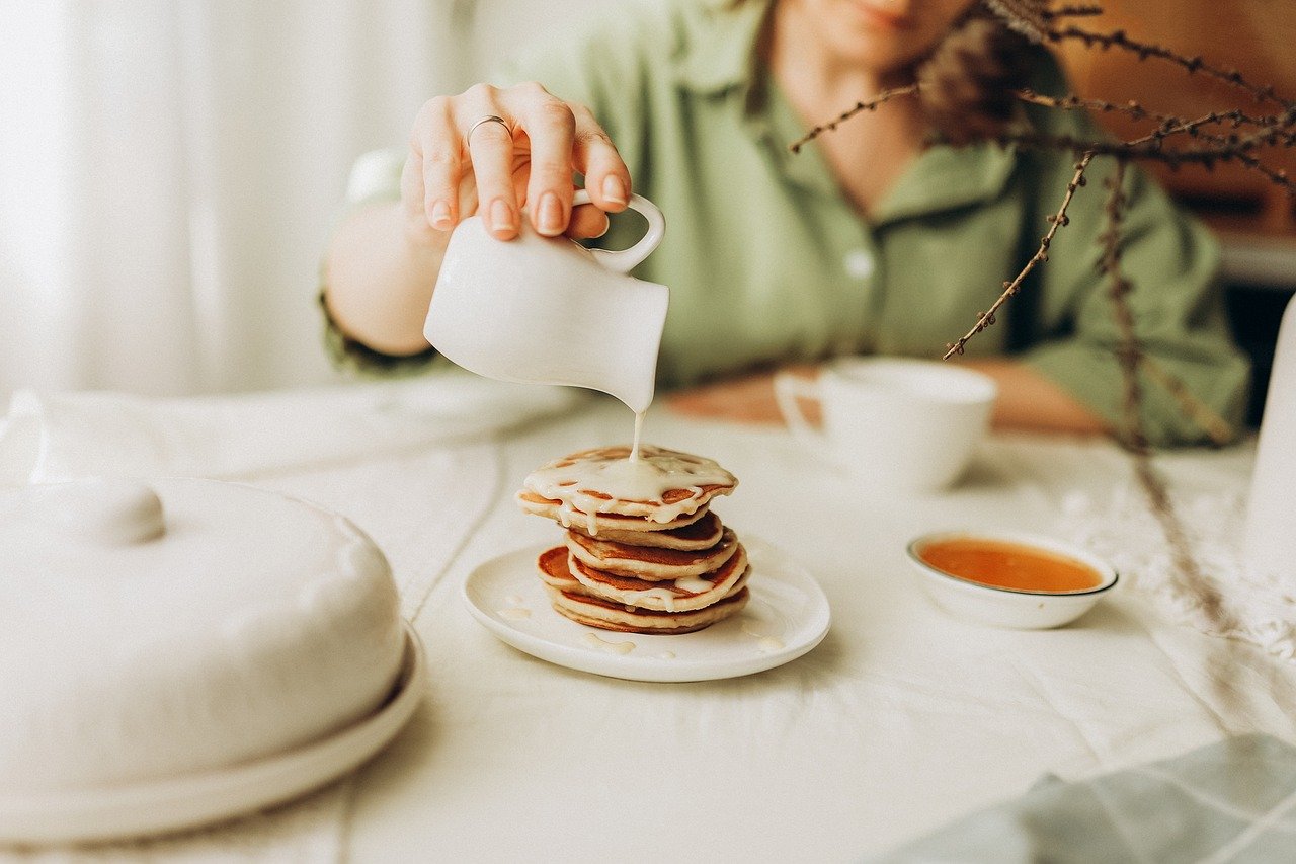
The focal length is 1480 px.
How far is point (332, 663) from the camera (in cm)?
53.7
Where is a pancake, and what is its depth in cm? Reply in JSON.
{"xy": [630, 484], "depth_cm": 65.3}
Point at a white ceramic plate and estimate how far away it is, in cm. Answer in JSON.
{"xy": [655, 656], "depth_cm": 63.0}
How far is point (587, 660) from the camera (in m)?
0.62
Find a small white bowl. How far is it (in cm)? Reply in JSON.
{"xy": [1011, 599], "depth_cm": 70.0}
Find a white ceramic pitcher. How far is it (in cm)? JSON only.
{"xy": [552, 309], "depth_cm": 62.4}
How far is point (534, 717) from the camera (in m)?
0.61
